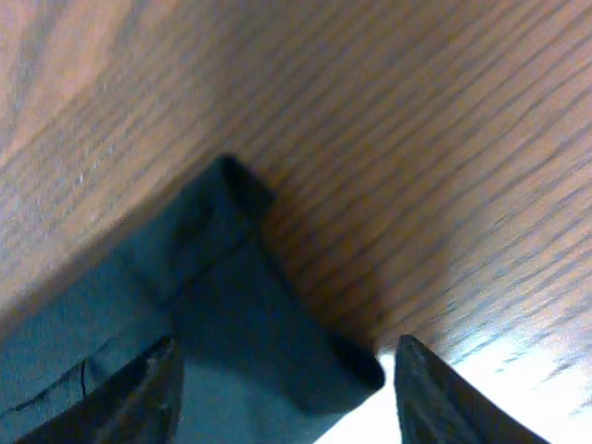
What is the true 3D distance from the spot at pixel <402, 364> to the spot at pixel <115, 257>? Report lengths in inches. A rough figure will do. 3
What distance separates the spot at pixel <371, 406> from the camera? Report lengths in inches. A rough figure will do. 4
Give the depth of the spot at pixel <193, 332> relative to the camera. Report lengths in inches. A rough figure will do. 4
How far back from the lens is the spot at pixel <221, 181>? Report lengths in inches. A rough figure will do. 4
